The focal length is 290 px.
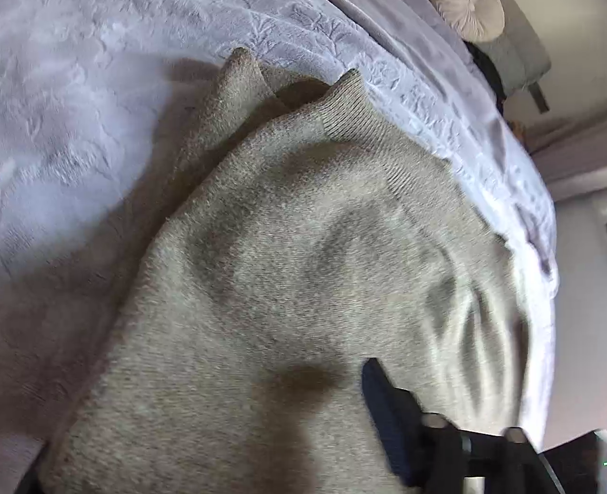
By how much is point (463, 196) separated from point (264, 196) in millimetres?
209

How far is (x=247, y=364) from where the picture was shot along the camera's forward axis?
10.8 cm

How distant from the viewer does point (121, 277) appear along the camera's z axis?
9.7 cm

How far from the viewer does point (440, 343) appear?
0.180 m

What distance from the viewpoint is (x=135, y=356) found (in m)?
0.083

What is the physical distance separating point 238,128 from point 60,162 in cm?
8.8

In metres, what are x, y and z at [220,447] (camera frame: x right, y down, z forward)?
(-0.030, 0.073, 0.086)

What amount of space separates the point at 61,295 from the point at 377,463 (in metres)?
0.167

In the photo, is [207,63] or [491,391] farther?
[491,391]

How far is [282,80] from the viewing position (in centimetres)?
17.5

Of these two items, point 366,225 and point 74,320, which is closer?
point 74,320

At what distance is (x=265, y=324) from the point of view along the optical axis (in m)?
0.116

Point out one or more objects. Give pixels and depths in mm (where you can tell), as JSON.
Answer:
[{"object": "beige knit sweater", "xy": [285, 295], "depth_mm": 127}, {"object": "white bedspread", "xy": [23, 128]}]

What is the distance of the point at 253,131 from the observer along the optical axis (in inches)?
5.56

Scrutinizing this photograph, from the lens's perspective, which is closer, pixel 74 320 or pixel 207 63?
pixel 74 320

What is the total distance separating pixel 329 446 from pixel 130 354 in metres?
0.093

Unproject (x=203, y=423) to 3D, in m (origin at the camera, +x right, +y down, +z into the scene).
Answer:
(-0.036, 0.062, 0.086)

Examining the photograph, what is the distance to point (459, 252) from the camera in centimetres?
22.5
